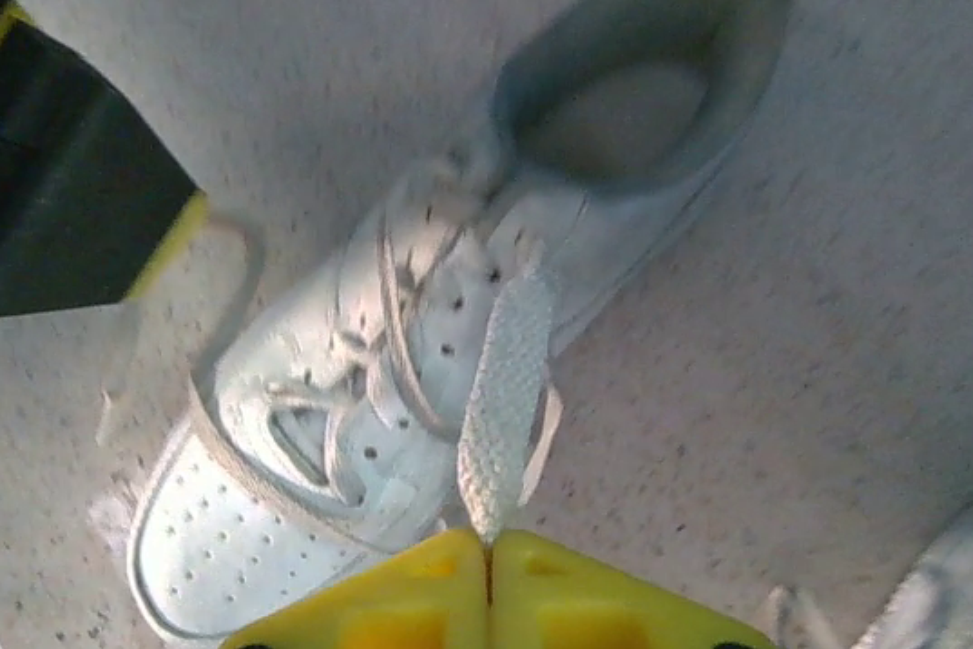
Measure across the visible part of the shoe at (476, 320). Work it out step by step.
True span ≈ 26.3 cm
Endpoints: (162, 635), (786, 11)
Apparent span = √((786 - 162)² + (635 - 11)²) = 882 px
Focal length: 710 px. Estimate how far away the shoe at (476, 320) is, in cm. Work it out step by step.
Distance = focal length · true span / apparent span = 710 · 26.3 / 882 = 21.2 cm
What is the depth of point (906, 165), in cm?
30.3
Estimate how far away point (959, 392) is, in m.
0.281
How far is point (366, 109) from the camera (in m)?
0.314
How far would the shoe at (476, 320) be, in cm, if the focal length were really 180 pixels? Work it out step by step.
Distance = focal length · true span / apparent span = 180 · 26.3 / 882 = 5.4 cm
